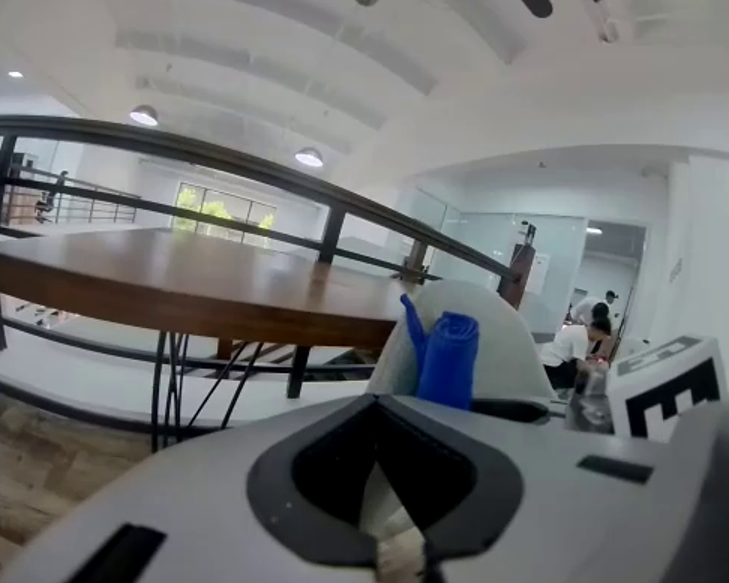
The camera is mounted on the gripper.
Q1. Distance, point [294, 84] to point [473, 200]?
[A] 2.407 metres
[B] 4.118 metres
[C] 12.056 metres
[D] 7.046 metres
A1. [B] 4.118 metres

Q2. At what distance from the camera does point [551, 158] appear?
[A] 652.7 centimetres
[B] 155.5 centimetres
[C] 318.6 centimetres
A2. [B] 155.5 centimetres

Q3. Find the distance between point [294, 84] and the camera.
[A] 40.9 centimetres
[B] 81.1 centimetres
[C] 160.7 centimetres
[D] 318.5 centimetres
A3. [D] 318.5 centimetres

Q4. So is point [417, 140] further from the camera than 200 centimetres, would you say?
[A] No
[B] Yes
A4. [B] Yes

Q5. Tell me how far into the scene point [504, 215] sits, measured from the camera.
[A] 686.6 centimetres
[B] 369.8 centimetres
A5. [B] 369.8 centimetres

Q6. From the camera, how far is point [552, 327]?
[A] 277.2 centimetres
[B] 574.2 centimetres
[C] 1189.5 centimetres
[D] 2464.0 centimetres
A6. [A] 277.2 centimetres

